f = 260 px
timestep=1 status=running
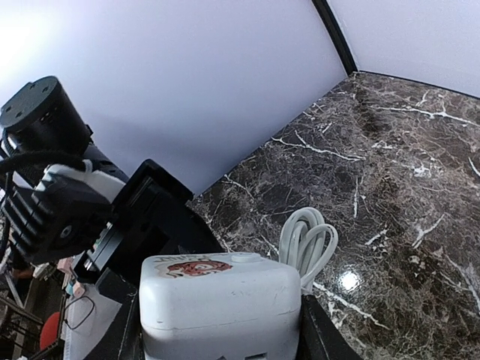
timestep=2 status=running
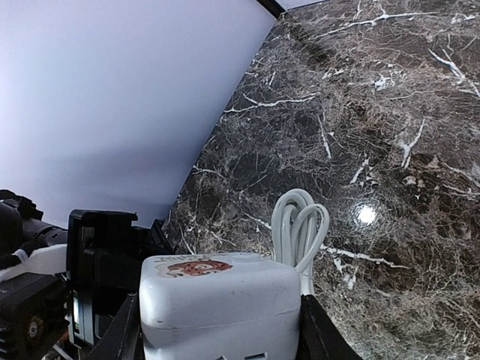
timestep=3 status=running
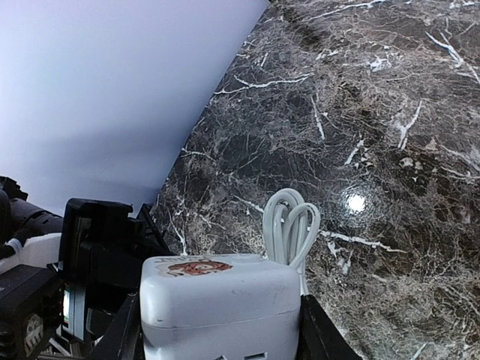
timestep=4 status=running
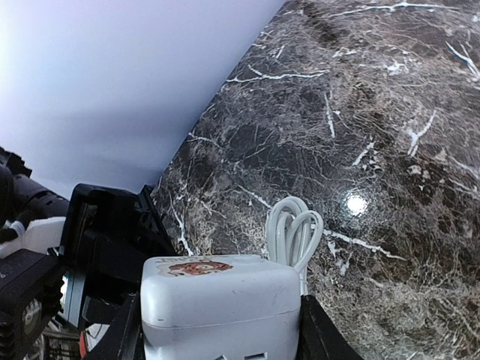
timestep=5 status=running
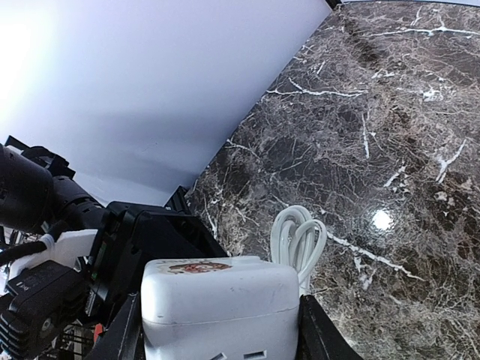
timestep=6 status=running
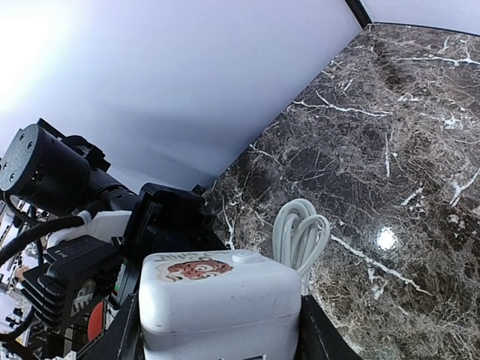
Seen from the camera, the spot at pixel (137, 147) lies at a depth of 61.7 centimetres.
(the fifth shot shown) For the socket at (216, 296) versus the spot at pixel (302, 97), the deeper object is the spot at pixel (302, 97).
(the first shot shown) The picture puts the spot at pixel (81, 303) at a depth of 64.4 centimetres.
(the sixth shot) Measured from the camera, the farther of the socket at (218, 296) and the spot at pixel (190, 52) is the spot at pixel (190, 52).
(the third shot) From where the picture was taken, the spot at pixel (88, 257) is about 12.6 centimetres away.
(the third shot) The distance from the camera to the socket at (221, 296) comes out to 7.5 centimetres.
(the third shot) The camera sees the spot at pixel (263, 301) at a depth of 7.7 centimetres.
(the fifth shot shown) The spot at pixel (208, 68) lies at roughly 58.8 centimetres from the camera.
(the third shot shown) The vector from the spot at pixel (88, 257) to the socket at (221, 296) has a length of 9.4 centimetres.
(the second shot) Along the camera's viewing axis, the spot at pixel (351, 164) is 31.6 centimetres out.
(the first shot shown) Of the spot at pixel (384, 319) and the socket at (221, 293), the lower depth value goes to the socket at (221, 293).
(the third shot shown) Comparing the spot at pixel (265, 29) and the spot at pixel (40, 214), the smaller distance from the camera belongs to the spot at pixel (40, 214).
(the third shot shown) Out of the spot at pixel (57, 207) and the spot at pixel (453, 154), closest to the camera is the spot at pixel (453, 154).
